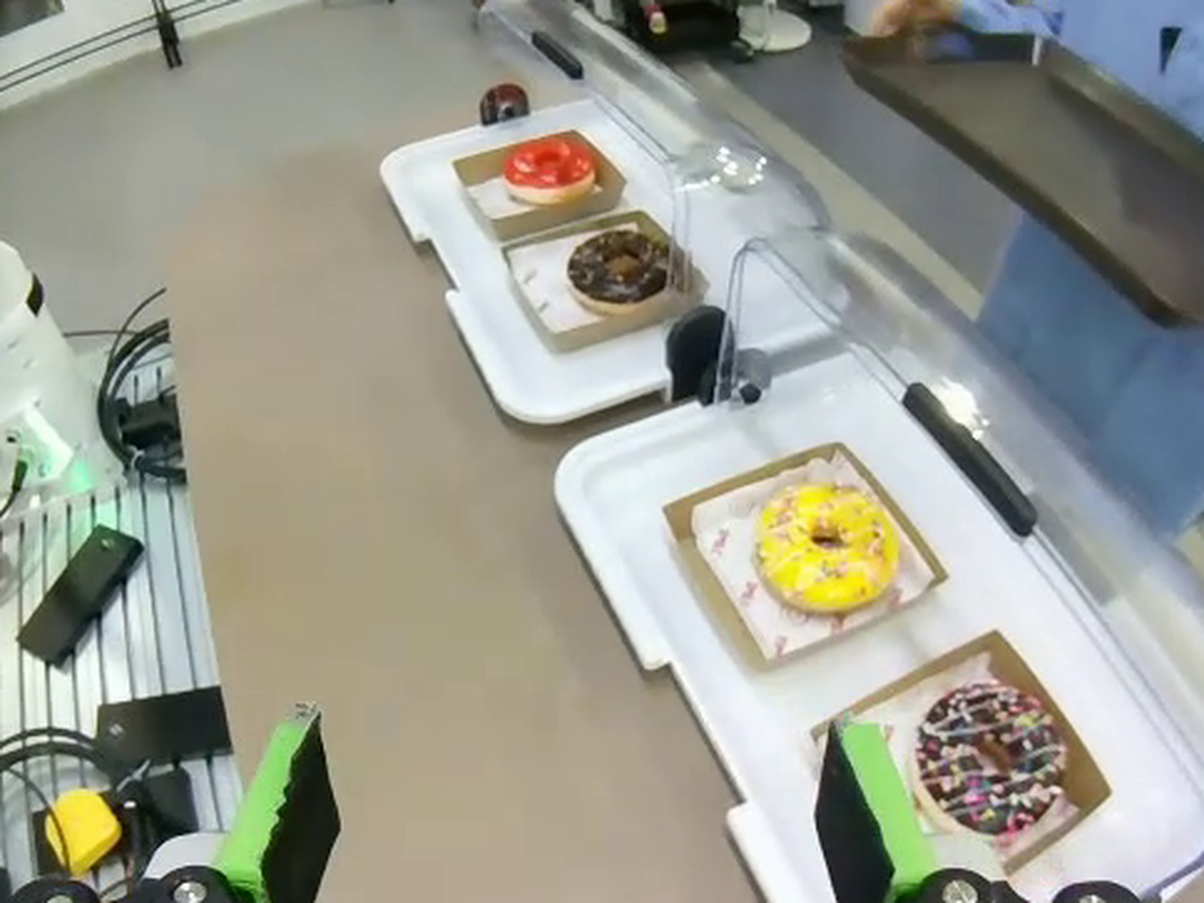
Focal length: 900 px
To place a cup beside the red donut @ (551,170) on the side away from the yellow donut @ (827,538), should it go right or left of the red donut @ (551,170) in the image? left
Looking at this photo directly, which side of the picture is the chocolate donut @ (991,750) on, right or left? right
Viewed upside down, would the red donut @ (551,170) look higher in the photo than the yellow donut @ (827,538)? no
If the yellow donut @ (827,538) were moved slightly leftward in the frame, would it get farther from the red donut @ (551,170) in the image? no
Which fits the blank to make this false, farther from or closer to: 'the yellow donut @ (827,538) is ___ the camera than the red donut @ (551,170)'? farther from
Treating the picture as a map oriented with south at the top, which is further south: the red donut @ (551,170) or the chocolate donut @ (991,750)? the red donut
